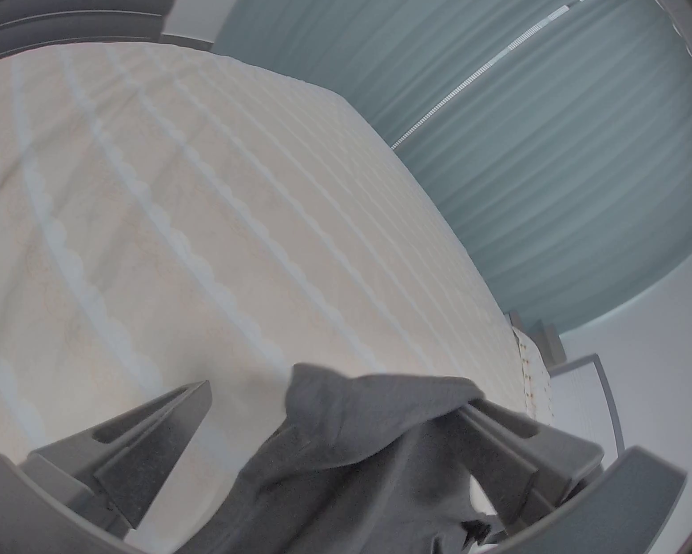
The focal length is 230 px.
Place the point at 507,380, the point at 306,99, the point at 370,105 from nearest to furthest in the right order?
1. the point at 306,99
2. the point at 507,380
3. the point at 370,105

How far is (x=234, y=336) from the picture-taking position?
0.502 feet

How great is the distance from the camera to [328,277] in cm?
25.5

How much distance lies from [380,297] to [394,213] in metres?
0.275

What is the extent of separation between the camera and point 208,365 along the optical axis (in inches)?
5.15

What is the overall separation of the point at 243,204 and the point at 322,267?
0.108 metres

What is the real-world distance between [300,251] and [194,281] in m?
0.117

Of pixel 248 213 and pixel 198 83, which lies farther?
pixel 198 83

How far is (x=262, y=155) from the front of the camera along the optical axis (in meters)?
0.271

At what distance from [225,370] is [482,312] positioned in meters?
0.826

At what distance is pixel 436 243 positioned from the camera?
672 millimetres

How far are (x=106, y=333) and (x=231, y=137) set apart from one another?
0.266 m

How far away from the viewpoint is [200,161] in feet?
0.633

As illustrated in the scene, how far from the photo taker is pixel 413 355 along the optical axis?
31.1 centimetres

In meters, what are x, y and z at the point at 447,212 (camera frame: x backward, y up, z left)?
(-1.290, 0.373, -0.606)

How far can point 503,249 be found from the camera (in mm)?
1259

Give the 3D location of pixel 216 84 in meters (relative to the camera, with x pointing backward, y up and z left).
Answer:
(-0.279, 0.333, 0.210)

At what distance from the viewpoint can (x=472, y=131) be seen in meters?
1.019

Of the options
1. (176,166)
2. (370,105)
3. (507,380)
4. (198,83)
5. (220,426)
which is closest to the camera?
(220,426)

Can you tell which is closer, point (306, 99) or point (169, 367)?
point (169, 367)

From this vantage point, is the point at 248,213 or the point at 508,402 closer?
the point at 248,213

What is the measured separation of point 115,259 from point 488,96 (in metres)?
1.495

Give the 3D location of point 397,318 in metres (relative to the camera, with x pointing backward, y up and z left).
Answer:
(-0.321, -0.058, -0.073)
